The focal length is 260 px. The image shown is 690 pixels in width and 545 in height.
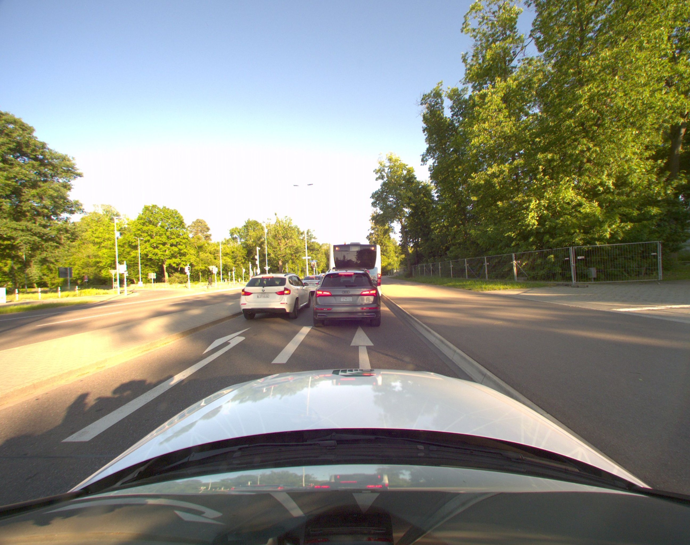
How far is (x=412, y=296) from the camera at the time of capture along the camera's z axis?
1341 centimetres

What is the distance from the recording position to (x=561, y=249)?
15.2 m

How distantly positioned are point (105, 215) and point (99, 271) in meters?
18.3

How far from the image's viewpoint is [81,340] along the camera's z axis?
18.7 ft

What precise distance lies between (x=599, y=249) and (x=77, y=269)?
4033 inches

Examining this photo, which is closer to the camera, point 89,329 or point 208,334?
point 208,334

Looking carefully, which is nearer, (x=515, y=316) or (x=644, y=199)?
(x=515, y=316)

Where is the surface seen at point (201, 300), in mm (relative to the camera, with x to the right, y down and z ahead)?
(-9353, 1844, 16320)

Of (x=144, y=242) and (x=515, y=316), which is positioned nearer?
(x=515, y=316)

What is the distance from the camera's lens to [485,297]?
11.2 m

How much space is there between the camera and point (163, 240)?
65.4 m

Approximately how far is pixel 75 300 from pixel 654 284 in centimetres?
3753

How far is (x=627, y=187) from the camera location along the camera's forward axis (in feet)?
44.3

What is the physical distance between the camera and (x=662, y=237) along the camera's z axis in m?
12.4

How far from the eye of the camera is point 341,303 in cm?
666

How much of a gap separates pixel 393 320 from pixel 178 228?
78.0 meters

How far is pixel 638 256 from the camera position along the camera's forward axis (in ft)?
46.7

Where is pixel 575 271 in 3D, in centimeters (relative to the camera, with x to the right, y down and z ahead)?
(1319, 0, 1507)

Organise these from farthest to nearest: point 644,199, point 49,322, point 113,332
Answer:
point 644,199 → point 49,322 → point 113,332

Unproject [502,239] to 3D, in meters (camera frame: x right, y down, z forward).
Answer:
(11.61, -2.39, 19.57)

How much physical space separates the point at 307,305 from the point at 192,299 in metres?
10.7

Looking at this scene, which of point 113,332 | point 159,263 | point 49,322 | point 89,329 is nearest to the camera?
point 113,332

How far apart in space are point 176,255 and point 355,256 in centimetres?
7934
